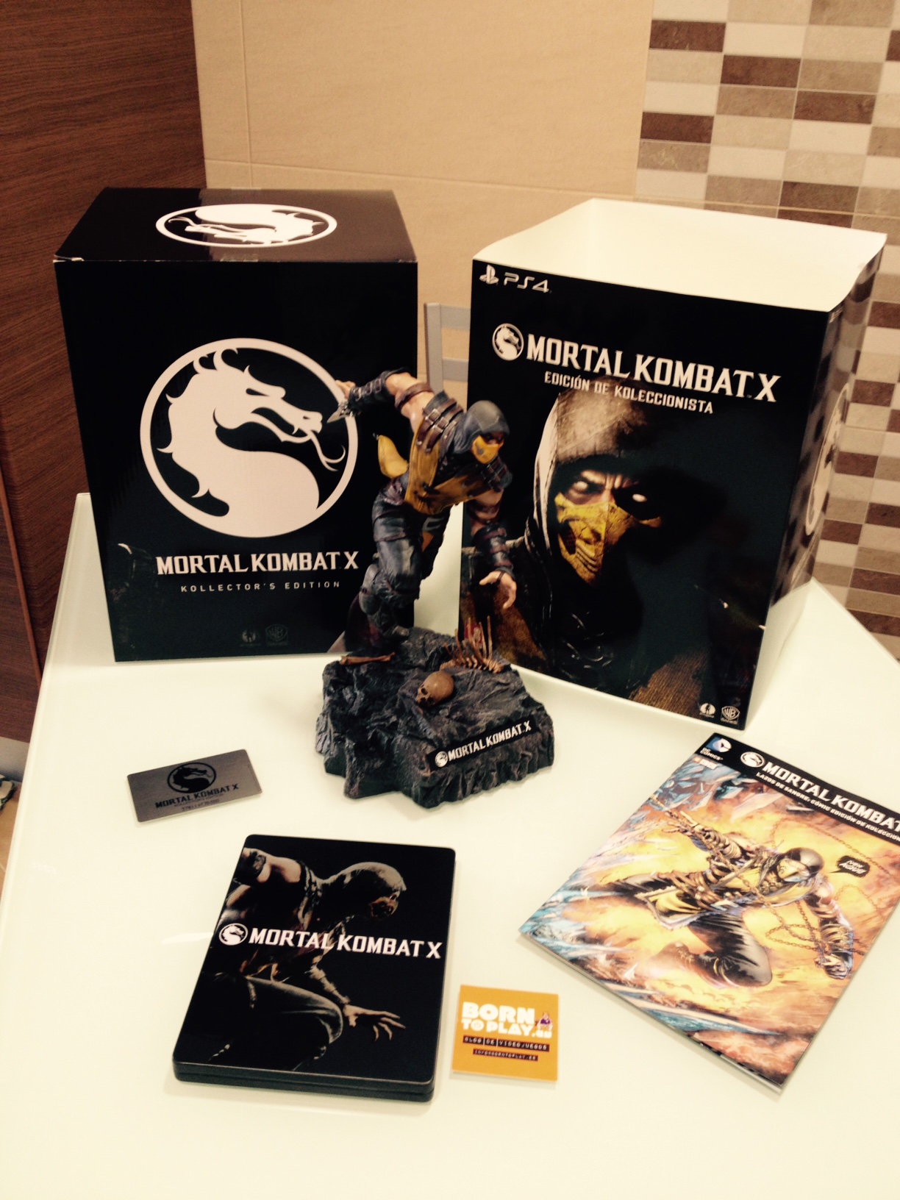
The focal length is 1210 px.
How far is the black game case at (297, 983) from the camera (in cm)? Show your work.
Edge pixels: (199, 974), (442, 995)
Physical size ≈ 14.2 cm
Size in the image = sqrt((442 - 199)^2 + (995 - 974)^2) = 244 px
Depth = focal length * physical size / size in the image = 1210 * 14.2 / 244 = 70.4 cm
